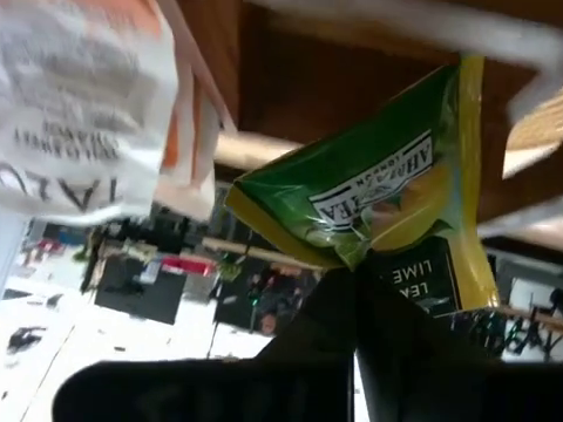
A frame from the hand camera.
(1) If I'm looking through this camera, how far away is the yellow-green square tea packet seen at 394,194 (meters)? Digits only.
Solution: 0.09
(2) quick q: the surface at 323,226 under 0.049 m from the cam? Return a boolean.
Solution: false
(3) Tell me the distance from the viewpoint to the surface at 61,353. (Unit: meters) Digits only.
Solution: 3.79
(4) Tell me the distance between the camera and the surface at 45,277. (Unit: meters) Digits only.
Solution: 3.88
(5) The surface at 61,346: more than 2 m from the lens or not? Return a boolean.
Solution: true
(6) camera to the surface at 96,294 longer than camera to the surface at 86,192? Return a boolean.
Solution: true
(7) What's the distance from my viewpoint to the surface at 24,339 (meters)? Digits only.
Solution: 3.85
